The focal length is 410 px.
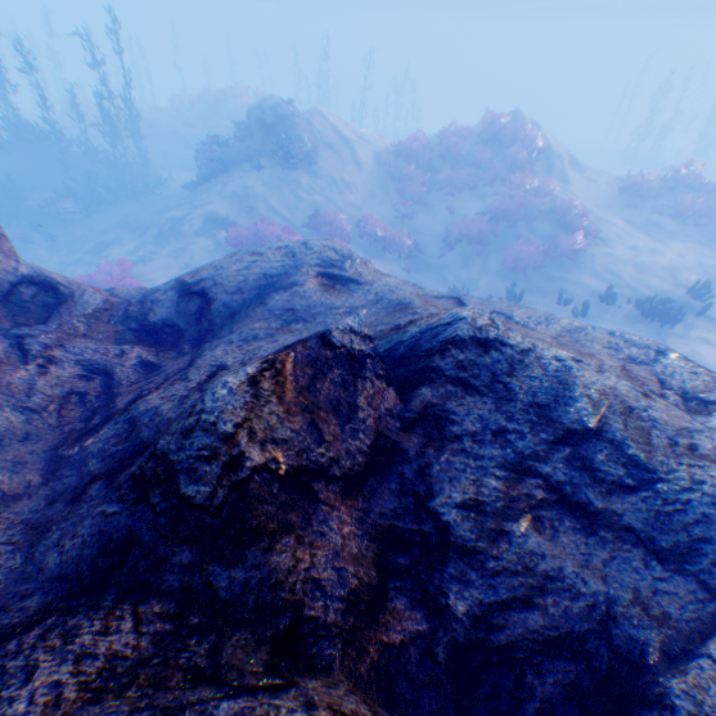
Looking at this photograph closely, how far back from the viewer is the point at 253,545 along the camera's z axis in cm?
239

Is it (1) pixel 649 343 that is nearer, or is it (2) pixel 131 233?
(1) pixel 649 343

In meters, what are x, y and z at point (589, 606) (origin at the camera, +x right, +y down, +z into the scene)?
(1.70, 1.82, 2.91)

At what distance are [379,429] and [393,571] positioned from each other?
105 centimetres

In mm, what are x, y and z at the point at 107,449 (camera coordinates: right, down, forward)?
(-2142, 789, 3514)

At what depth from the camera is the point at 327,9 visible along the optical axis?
60.7 m

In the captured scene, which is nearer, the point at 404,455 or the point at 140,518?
the point at 140,518

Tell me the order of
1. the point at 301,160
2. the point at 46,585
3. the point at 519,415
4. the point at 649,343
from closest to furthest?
the point at 46,585
the point at 519,415
the point at 649,343
the point at 301,160

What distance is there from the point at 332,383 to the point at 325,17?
86.6 m

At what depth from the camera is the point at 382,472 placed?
3.35 metres

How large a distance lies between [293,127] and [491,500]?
18.3 metres

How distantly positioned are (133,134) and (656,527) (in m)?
26.2

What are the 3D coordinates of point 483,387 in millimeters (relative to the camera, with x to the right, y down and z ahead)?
(1137, 273, 3677)

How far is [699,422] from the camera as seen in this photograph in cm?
403

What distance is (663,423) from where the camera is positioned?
3.70 m

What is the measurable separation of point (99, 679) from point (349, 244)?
49.9 feet

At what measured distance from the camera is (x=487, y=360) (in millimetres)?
3696

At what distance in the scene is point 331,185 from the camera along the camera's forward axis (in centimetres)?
1732

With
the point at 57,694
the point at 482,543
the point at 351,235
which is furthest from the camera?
the point at 351,235

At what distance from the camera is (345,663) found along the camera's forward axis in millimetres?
2397

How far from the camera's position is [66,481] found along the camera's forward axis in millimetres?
3354

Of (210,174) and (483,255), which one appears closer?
(483,255)

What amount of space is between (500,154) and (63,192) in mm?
20294
